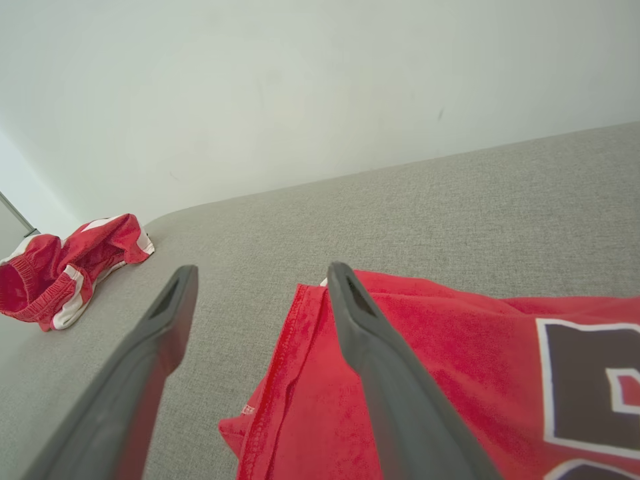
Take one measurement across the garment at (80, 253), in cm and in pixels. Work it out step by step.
True size ≈ 19.4 cm
Endpoints: (9, 315), (125, 214)
Size in the image = sqrt((125 - 9)^2 + (315 - 214)^2) = 154 px
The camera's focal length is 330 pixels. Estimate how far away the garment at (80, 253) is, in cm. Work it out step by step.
Distance = focal length * true size / size in the image = 330 * 19.4 / 154 = 41.6 cm
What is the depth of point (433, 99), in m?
0.469
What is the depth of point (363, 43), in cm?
46.2
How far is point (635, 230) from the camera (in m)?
0.183
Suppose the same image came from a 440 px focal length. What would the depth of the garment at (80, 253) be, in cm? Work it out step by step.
Distance = focal length * true size / size in the image = 440 * 19.4 / 154 = 55.4 cm
